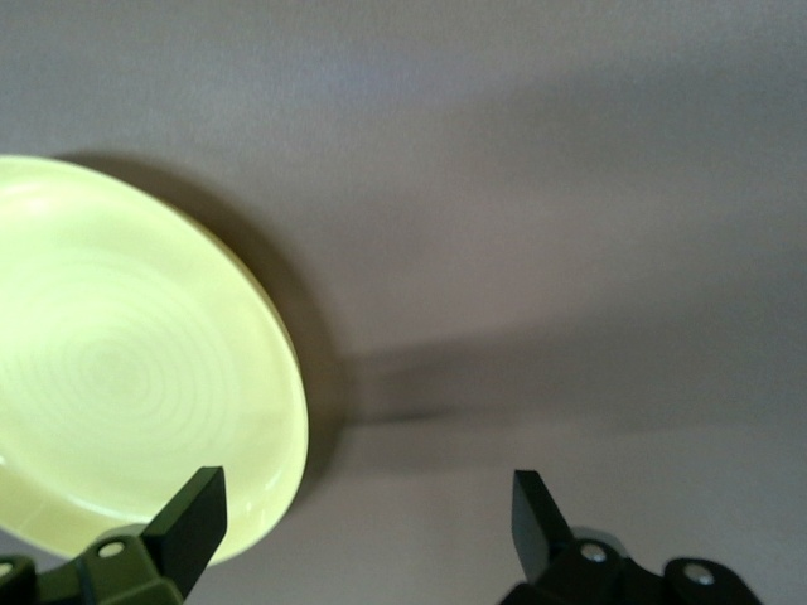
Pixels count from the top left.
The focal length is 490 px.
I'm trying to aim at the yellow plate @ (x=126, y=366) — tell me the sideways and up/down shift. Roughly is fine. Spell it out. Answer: Left by ten centimetres / up by three centimetres.
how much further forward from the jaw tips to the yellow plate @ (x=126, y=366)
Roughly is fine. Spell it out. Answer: Four centimetres.
